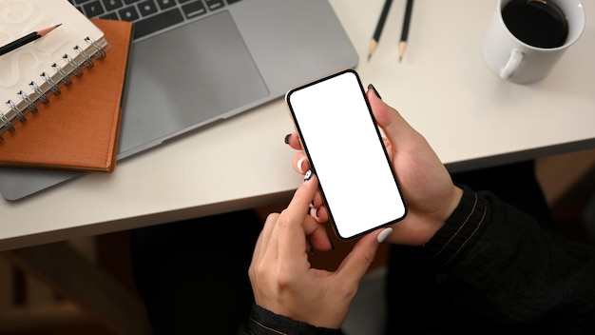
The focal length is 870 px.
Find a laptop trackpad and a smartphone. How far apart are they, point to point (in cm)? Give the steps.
Laptop trackpad: at (187, 81), depth ~ 77.6 cm
Smartphone: at (346, 153), depth ~ 72.7 cm
Offset in the image plane ~ 15.3 cm
Depth offset = 77.6 - 72.7 = 4.9 cm
Total distance = sqrt(offset in the image plane**2 + depth offset**2) = sqrt(15.3**2 + 4.9**2) = 16.1 cm
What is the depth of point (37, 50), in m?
0.75
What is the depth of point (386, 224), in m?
0.72
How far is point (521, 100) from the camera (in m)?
0.79
